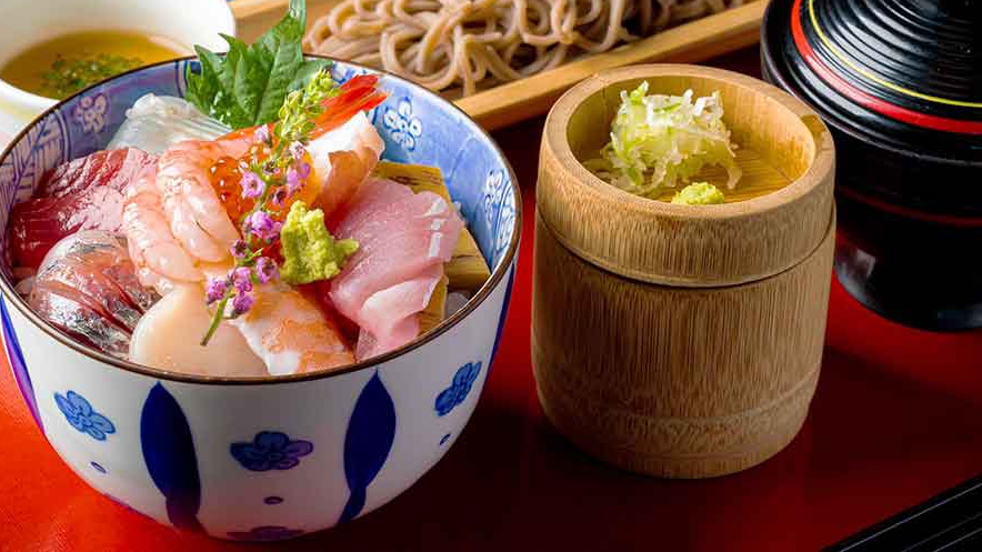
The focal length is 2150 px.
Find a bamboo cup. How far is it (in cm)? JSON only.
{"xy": [684, 284], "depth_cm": 54.4}
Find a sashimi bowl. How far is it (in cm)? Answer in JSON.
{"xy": [259, 419], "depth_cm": 50.5}
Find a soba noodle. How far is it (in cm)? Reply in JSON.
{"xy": [523, 14], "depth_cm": 73.0}
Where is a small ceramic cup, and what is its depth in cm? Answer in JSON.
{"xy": [71, 12], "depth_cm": 69.3}
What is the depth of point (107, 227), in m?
0.572
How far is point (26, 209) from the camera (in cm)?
57.3
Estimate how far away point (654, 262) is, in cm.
54.2
